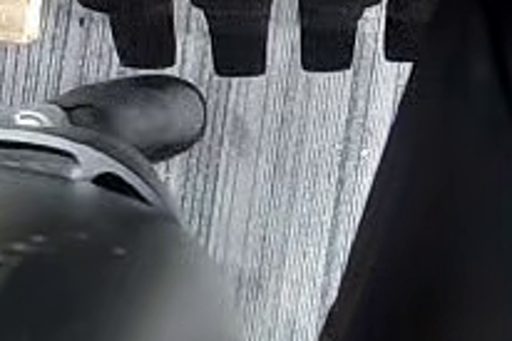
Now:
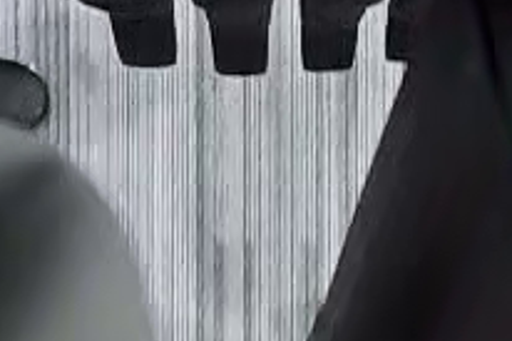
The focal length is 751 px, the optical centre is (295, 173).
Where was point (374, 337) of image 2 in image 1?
on the gripper
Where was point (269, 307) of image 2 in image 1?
out of view
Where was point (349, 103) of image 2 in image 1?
hidden
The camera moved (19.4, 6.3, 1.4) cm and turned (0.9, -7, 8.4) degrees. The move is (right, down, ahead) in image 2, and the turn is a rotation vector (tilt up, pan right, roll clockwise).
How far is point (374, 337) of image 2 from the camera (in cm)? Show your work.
Same point in image 1: it moves with the camera, so can't triangulate
Depth by eye ≈ 6.0 cm
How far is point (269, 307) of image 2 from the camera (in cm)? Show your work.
Same point in image 1: out of view, so can't triangulate
Depth by eye ≈ 62.8 cm
